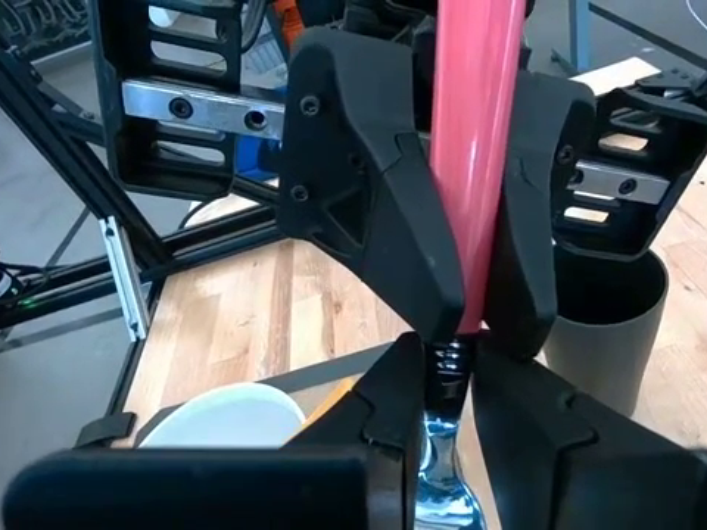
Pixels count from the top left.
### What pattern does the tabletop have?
It has a wood grain pattern made of joined light-brown strips.

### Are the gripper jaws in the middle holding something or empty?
They are holding a utensil with a pink handle.

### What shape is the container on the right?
It is a round cylinder.

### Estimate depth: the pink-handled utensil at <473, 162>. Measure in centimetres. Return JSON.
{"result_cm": 9.1}

